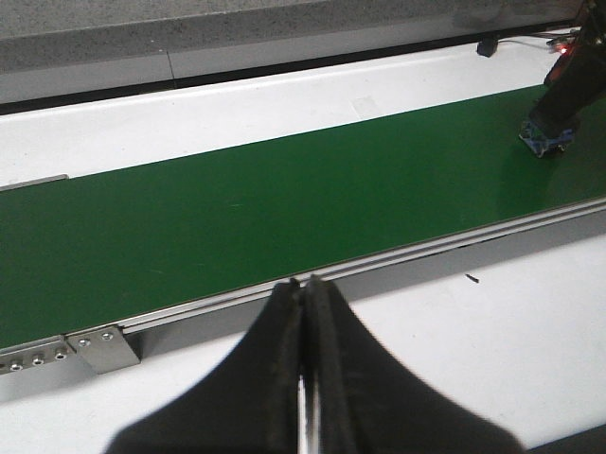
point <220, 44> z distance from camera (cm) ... 56
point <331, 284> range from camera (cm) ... 12
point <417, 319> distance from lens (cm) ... 40
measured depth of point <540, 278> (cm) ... 42
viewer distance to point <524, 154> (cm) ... 42
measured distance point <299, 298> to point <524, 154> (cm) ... 37
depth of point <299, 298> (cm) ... 11
